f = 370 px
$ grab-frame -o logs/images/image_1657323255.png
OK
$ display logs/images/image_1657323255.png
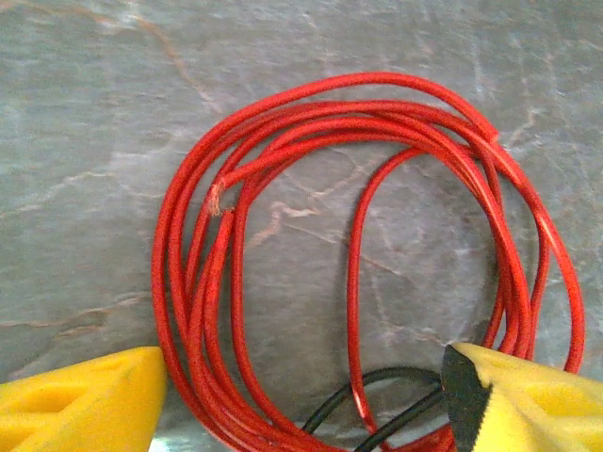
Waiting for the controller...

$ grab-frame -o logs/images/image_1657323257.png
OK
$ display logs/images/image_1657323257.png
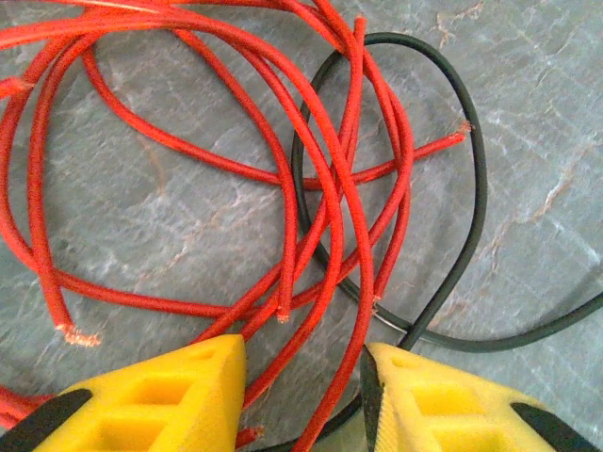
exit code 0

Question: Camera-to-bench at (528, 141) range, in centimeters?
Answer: Judging by eye, the bench at (528, 141) is 12.5 centimetres from the camera.

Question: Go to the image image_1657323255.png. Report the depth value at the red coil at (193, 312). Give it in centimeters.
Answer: The camera depth at the red coil at (193, 312) is 9.3 centimetres.

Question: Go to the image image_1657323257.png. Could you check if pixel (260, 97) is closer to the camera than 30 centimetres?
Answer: Yes

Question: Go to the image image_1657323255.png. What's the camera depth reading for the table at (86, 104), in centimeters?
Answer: From where the picture was taken, the table at (86, 104) is about 9.5 centimetres away.

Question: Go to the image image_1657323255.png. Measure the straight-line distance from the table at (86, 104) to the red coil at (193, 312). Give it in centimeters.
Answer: Straight-line distance, the table at (86, 104) to the red coil at (193, 312): 6.0 centimetres.

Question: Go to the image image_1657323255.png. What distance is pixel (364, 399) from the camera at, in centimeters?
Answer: The z-distance from the camera to pixel (364, 399) is 11.3 centimetres.

